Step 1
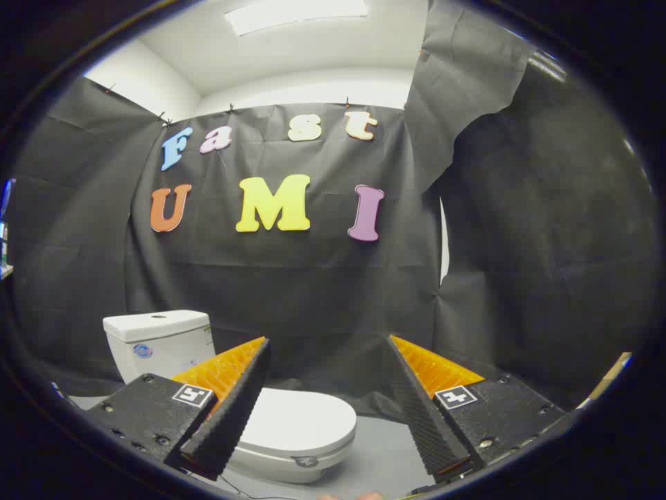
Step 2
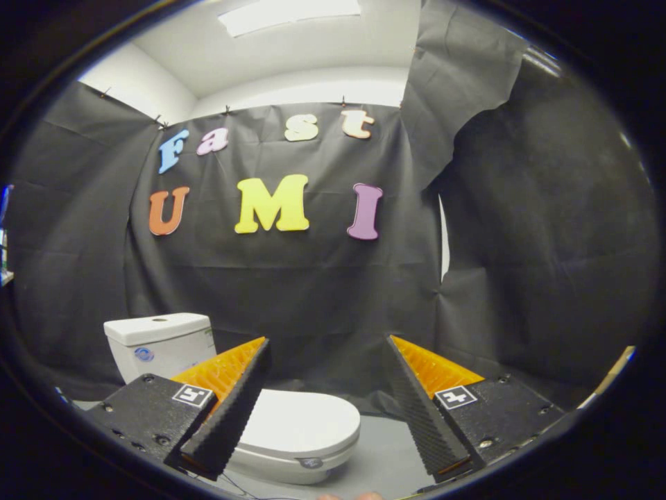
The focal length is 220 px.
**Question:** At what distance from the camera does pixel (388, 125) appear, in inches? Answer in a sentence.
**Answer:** Along the camera's viewing axis, pixel (388, 125) is 45.6 in out.

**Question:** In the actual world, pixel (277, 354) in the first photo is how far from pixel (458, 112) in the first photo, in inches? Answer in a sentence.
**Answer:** The distance separating pixel (277, 354) in the first photo and pixel (458, 112) in the first photo is roughly 60.4 in.

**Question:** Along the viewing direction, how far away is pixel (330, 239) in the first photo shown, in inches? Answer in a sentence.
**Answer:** As far as I can tell, pixel (330, 239) in the first photo shown is 43.7 in from the camera.

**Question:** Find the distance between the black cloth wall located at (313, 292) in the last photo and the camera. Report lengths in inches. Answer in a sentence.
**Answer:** In camera coordinates, the black cloth wall located at (313, 292) in the last photo has a depth of 43.5 in.

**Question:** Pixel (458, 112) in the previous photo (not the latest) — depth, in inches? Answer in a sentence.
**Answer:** Pixel (458, 112) in the previous photo (not the latest) appears at a camera distance of 21.1 in.

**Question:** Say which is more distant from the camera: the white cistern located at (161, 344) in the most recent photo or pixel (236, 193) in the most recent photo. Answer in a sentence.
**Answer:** Given the white cistern located at (161, 344) in the most recent photo and pixel (236, 193) in the most recent photo, the farther one from the lens is pixel (236, 193) in the most recent photo.

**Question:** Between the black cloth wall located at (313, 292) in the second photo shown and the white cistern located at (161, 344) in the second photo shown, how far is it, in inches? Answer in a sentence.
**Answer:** The straight-line distance between the white cistern located at (161, 344) in the second photo shown and the black cloth wall located at (313, 292) in the second photo shown is 31.2 in.

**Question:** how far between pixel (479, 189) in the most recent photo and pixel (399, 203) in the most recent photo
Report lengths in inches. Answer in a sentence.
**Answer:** The distance from pixel (479, 189) in the most recent photo to pixel (399, 203) in the most recent photo is 19.5 in.

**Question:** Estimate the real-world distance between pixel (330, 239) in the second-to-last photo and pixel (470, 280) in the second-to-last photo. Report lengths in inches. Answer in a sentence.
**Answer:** The distance separating pixel (330, 239) in the second-to-last photo and pixel (470, 280) in the second-to-last photo is roughly 26.9 in.

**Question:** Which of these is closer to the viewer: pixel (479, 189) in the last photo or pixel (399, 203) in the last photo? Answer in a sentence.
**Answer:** When pixel (479, 189) in the last photo and pixel (399, 203) in the last photo are compared by distance to the camera, the closer is pixel (479, 189) in the last photo.

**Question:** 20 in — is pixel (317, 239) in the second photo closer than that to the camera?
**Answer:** no

